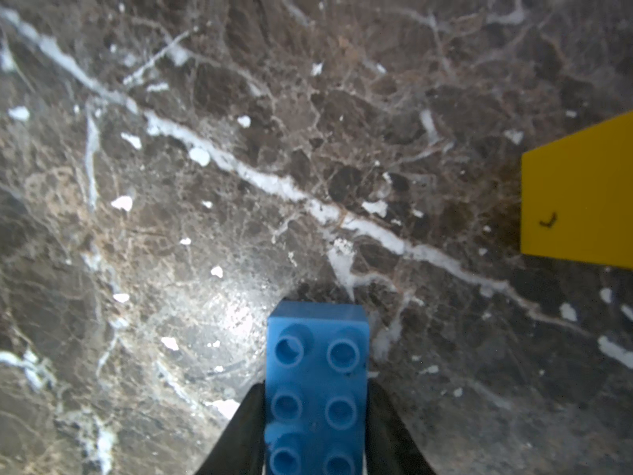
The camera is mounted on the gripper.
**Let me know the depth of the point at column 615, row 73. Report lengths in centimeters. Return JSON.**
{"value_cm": 9.0}

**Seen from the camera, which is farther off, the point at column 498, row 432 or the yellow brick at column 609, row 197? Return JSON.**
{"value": "point at column 498, row 432"}

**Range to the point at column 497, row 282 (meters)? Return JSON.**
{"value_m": 0.095}

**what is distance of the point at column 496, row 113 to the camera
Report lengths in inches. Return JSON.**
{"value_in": 3.7}

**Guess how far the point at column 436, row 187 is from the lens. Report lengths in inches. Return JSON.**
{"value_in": 3.7}

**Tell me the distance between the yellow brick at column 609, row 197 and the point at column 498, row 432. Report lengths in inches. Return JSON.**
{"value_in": 3.2}

